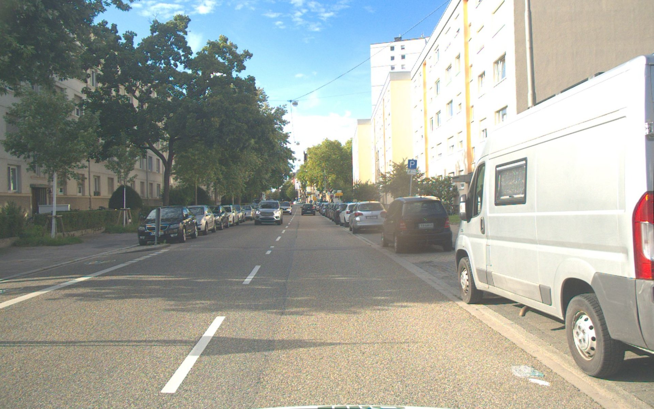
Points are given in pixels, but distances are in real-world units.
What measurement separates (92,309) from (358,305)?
3.82 m

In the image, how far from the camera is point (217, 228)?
3032 centimetres

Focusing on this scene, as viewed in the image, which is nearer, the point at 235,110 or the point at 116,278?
the point at 116,278

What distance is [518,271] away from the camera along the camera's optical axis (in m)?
6.32

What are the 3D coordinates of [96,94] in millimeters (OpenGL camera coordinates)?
(-17438, 7488, -40692)

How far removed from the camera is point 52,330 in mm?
6563

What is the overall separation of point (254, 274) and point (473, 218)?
5.42m

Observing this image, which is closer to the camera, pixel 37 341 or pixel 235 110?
pixel 37 341

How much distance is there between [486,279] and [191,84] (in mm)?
32009

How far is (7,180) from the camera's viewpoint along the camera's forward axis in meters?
33.2

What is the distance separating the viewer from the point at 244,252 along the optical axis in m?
17.0

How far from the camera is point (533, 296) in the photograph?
591cm

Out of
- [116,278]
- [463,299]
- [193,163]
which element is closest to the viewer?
[463,299]

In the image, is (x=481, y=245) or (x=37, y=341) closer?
(x=37, y=341)

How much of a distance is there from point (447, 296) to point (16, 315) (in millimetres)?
6299

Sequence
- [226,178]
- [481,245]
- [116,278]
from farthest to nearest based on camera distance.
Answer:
[226,178] → [116,278] → [481,245]

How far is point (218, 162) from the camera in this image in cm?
5158

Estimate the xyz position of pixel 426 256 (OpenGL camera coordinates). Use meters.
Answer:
(2.57, -1.45, -14.99)

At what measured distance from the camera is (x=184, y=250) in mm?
17783

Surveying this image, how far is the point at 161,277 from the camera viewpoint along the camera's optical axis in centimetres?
1103

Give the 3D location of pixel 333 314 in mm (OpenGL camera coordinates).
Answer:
(12, -1480, -7568)

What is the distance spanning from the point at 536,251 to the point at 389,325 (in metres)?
2.04

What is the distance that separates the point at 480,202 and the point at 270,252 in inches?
403
